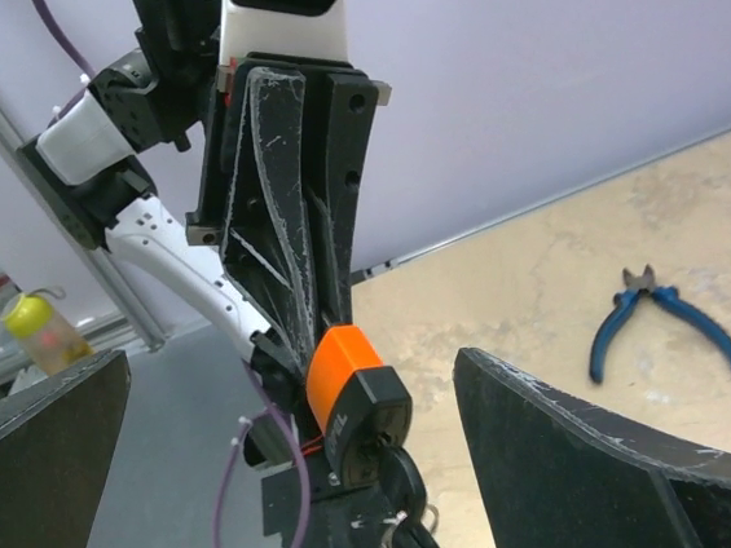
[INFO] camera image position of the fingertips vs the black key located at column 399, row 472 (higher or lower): higher
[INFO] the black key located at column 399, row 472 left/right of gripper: right
